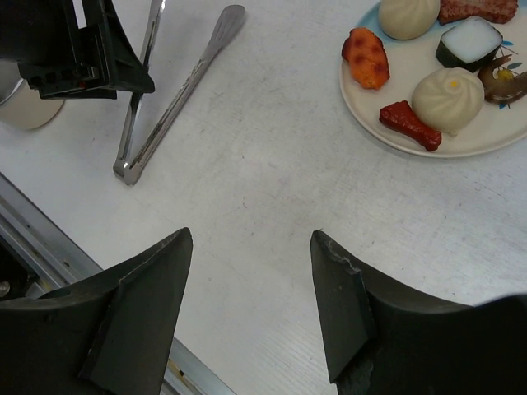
Query: Turned upside down by a half turn, would the image show the white dumpling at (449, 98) in its right half?
Result: no
Query: From the camera's view, is it false that the white dumpling is to the left of the gripper?
Result: yes
